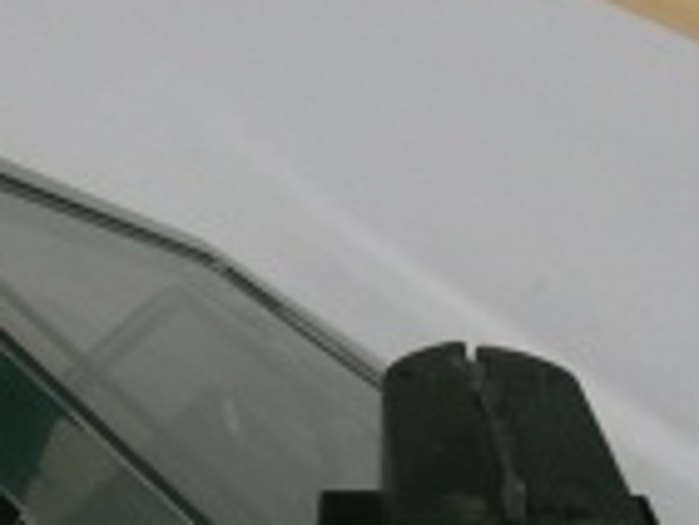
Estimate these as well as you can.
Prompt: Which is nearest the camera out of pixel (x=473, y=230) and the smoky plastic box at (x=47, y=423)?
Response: the smoky plastic box at (x=47, y=423)

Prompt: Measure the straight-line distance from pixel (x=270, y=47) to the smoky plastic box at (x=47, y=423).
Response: 30.2 cm

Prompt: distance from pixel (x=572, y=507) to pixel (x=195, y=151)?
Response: 28.8 cm

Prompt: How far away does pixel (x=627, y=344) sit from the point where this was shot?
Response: 28.5 cm

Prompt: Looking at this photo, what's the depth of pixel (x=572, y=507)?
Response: 7.8 cm

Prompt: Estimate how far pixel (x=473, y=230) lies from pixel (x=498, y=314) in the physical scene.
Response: 3.1 cm

